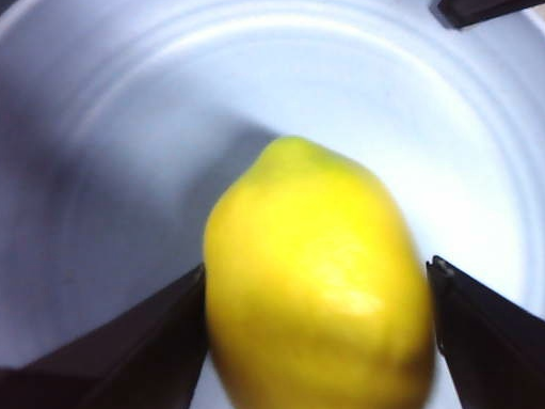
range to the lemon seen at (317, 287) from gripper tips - 3.5 cm
